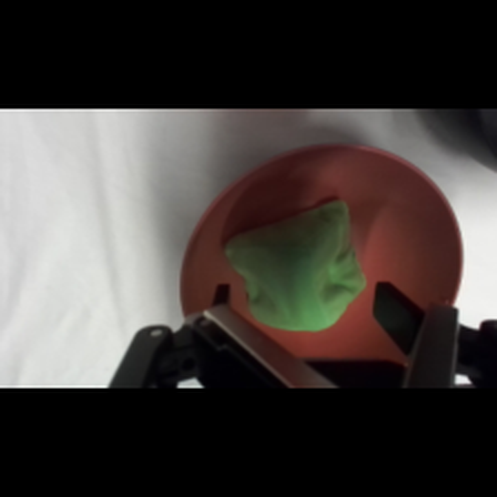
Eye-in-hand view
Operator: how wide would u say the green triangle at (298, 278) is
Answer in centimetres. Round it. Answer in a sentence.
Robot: A grasp on the green triangle at (298, 278) requires a jaw opening of about 9 cm.
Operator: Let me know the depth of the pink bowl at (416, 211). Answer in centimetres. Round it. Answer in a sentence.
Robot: The z-distance from the camera to the pink bowl at (416, 211) is 17 cm.
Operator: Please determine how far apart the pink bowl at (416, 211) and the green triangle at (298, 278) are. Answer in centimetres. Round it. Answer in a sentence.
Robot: The pink bowl at (416, 211) and the green triangle at (298, 278) are 9 cm apart.
